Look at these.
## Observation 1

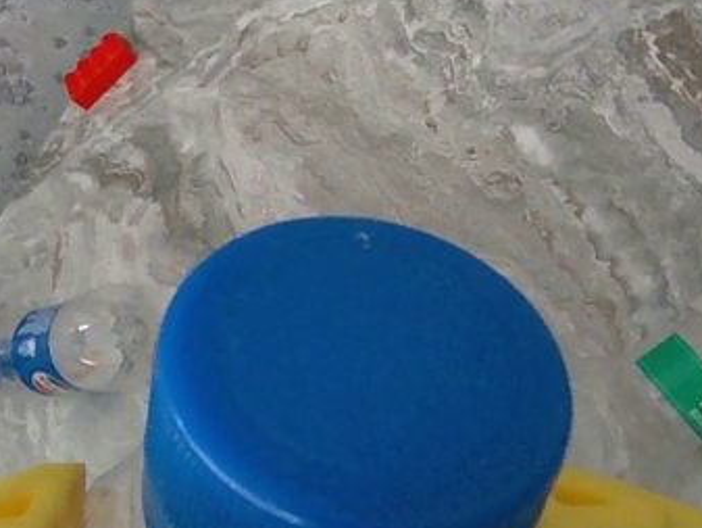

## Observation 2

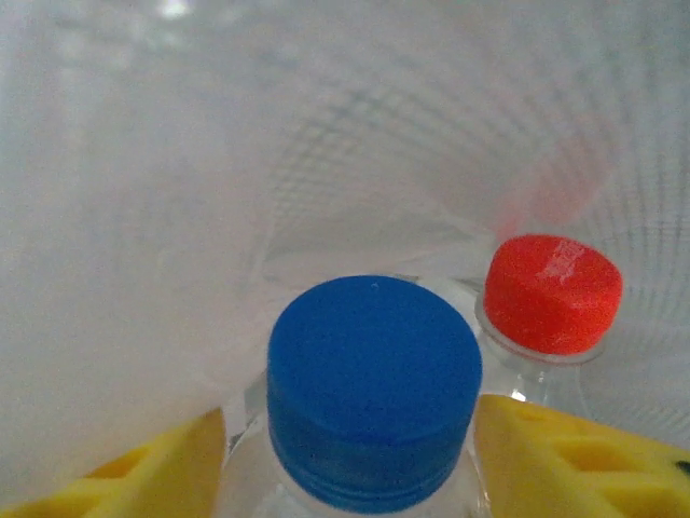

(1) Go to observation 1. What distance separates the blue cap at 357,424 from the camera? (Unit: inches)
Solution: 2.6in.
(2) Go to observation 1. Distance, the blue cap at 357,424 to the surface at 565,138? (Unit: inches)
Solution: 14.8in.
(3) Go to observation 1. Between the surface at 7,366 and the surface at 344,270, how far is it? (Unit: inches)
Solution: 19.8in.
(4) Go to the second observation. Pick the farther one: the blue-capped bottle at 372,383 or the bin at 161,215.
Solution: The bin.
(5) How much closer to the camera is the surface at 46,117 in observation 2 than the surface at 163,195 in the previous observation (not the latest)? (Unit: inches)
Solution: 11.0in.
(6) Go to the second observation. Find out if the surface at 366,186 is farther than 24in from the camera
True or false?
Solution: False.
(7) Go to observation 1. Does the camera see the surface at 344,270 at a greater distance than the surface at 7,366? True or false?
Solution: False.
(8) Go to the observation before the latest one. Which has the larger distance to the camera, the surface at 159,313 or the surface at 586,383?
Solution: The surface at 159,313.
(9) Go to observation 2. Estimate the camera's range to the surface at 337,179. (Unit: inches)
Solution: 11.2in.
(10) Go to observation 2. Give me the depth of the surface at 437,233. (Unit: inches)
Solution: 11.2in.
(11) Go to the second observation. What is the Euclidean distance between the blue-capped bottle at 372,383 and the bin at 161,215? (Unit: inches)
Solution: 10.1in.
